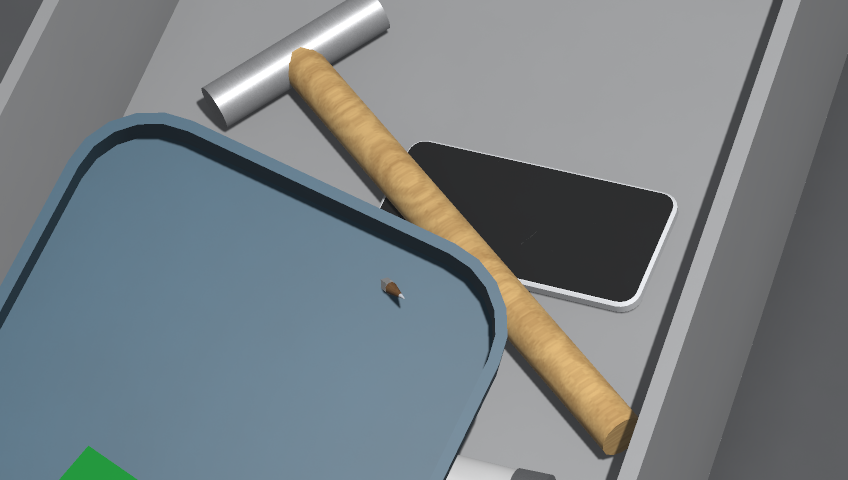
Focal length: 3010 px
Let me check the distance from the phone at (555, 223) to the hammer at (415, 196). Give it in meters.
~0.08 metres
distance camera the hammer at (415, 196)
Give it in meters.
~1.61 metres
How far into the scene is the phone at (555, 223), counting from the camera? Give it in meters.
~1.61 metres
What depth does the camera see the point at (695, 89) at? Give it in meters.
~1.65 metres
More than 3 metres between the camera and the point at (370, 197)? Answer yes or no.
no
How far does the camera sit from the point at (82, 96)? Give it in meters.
~1.66 metres
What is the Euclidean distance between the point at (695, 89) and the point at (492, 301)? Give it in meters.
~0.24 metres
